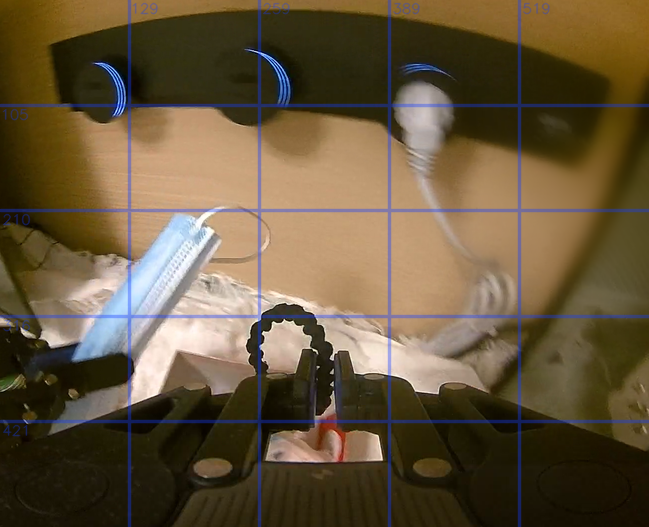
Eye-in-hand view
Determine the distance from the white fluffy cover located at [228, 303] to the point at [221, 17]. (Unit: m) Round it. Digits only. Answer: 0.28
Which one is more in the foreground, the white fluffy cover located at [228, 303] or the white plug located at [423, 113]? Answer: white plug
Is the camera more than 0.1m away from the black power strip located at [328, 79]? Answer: yes
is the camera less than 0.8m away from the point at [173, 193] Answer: yes
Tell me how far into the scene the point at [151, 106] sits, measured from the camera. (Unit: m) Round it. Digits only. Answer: 0.31
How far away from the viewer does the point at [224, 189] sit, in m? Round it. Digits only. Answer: 0.36
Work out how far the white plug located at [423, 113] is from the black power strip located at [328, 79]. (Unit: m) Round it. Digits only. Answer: 0.08
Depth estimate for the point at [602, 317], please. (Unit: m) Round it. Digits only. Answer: 0.25
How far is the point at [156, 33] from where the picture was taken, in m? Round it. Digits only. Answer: 0.25
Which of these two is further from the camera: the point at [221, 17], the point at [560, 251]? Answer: point at [560, 251]
